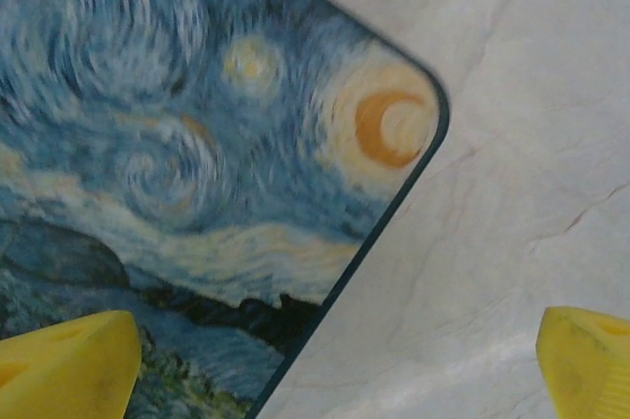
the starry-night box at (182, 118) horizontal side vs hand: Left.
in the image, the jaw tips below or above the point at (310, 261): Below.
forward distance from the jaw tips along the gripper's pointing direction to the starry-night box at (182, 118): 0.034 meters.
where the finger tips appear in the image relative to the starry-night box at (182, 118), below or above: Below.
